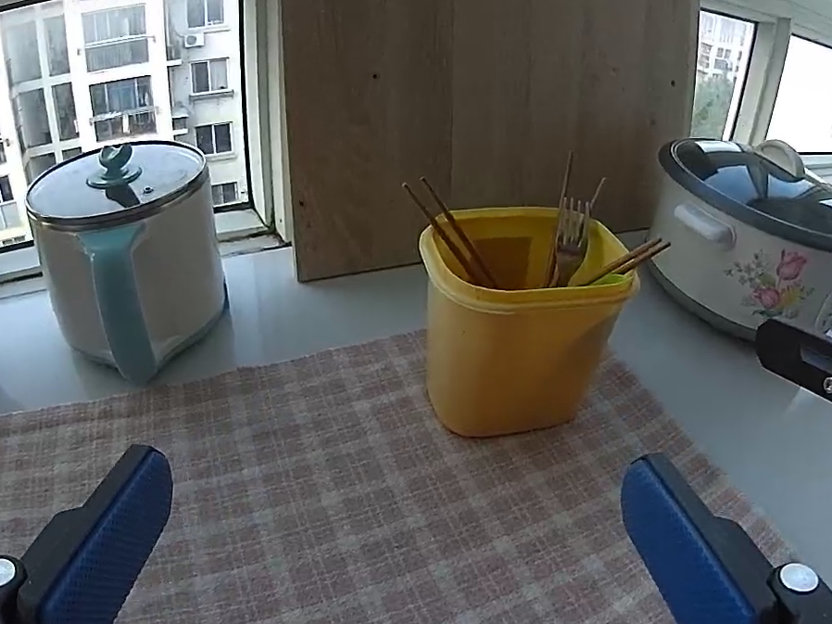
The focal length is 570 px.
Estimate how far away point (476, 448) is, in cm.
41.8
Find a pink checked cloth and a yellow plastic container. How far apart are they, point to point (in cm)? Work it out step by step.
Pink checked cloth: pixel (344, 545), depth ≈ 34.3 cm
Yellow plastic container: pixel (520, 350), depth ≈ 36.5 cm
Offset in the image plane ≈ 17.0 cm
Depth offset = 36.5 − 34.3 = 2.2 cm
Total distance = √(offset in the image plane² + depth offset²) = √(17.0² + 2.2²) = 17.1 cm
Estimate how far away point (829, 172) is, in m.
1.11
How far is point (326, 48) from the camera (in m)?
0.50
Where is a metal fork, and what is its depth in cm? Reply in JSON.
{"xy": [571, 244], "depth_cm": 41.4}
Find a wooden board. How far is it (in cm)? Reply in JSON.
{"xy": [483, 82], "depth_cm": 56.9}
